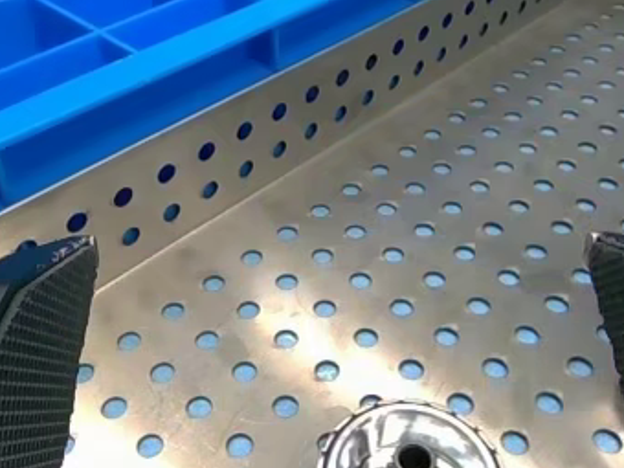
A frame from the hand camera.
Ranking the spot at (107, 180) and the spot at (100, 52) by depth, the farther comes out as the spot at (100, 52).
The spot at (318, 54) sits 24.8 centimetres from the camera.
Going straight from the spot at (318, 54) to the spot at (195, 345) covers 10.8 centimetres.
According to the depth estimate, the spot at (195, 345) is 20.8 centimetres from the camera.
